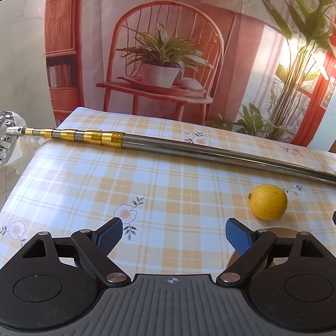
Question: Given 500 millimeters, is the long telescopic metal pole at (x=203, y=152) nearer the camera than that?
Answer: yes

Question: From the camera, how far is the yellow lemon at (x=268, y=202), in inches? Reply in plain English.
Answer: The range from the camera to the yellow lemon at (x=268, y=202) is 9.7 inches.

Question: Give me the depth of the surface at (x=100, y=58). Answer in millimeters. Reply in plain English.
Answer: The surface at (x=100, y=58) sits 629 millimeters from the camera.

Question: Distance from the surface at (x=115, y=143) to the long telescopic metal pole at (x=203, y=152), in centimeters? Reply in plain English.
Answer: The direct distance between the long telescopic metal pole at (x=203, y=152) and the surface at (x=115, y=143) works out to 15.9 centimeters.

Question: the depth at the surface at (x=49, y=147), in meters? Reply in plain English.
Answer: The surface at (x=49, y=147) sits 0.337 meters from the camera.

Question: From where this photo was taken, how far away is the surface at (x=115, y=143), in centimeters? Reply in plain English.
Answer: Looking through the camera, the surface at (x=115, y=143) is about 34.2 centimeters away.

